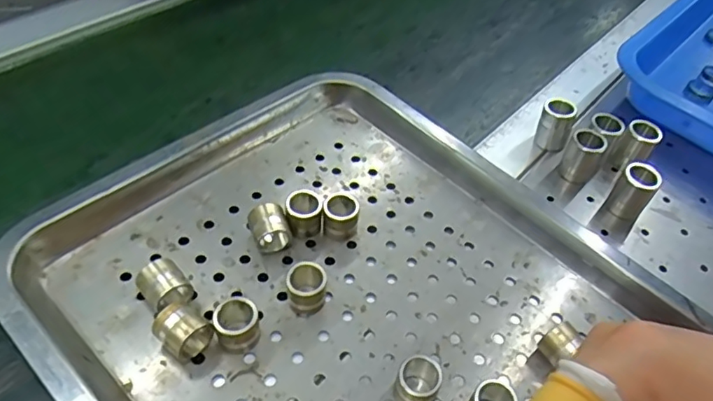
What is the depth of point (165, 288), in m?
0.267
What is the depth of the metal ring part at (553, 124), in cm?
39.2
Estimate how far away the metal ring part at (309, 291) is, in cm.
28.2
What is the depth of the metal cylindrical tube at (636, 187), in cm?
35.6
